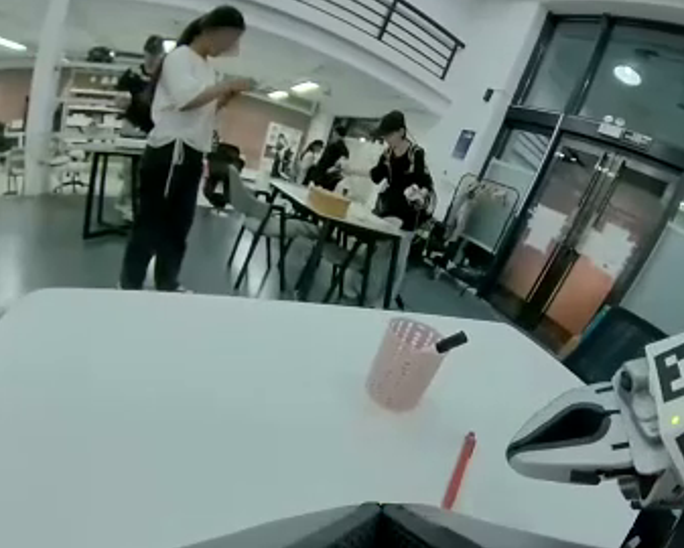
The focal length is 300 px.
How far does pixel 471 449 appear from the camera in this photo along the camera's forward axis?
0.327 metres

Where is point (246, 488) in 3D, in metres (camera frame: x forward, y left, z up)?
(0.218, 0.088, -0.178)

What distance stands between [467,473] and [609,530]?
0.799 ft

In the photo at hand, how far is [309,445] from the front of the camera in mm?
282

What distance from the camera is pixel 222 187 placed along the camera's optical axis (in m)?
4.192

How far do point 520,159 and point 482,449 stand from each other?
15.314ft

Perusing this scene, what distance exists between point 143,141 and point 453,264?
3.998m

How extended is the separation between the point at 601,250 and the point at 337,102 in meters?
5.157

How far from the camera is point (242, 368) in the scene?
0.367m

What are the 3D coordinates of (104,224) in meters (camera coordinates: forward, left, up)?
(2.535, 2.138, 0.545)

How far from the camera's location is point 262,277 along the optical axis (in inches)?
99.62

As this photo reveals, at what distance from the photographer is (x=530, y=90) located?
3.960 metres

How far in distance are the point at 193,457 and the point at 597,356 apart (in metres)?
1.334

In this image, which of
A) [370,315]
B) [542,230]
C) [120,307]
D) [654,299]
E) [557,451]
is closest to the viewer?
[557,451]

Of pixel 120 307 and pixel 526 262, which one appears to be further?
pixel 526 262

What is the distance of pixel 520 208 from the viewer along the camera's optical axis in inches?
145.93

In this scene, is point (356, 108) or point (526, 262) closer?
point (526, 262)

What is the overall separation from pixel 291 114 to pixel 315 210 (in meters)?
5.734

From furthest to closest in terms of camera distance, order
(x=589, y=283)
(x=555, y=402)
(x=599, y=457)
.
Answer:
(x=589, y=283)
(x=555, y=402)
(x=599, y=457)

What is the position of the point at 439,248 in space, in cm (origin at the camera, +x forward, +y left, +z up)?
(453.6, -144.4, 41.6)

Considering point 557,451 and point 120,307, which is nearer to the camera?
point 557,451

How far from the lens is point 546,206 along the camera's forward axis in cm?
347.3

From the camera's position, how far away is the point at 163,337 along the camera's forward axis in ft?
1.235
